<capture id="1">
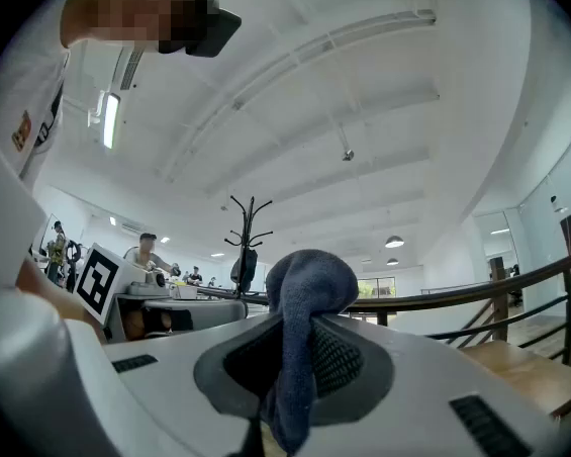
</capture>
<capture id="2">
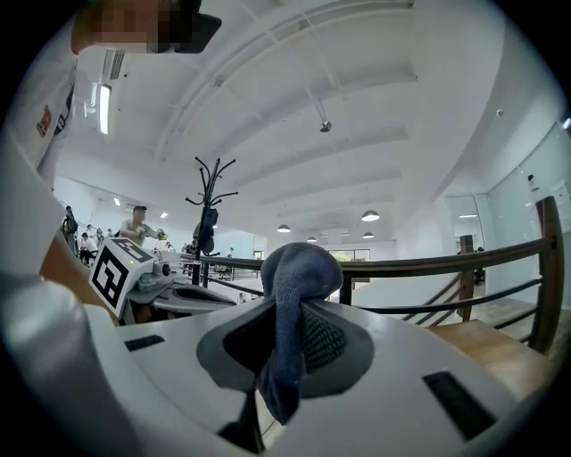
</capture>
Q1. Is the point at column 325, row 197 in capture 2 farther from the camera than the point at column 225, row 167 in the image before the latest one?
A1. Yep.

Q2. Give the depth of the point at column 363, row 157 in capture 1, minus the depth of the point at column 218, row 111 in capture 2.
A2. 3.6 feet.

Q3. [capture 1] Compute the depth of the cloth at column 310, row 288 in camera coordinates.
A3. 0.3 feet.

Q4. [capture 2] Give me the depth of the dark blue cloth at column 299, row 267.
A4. 0.3 feet.

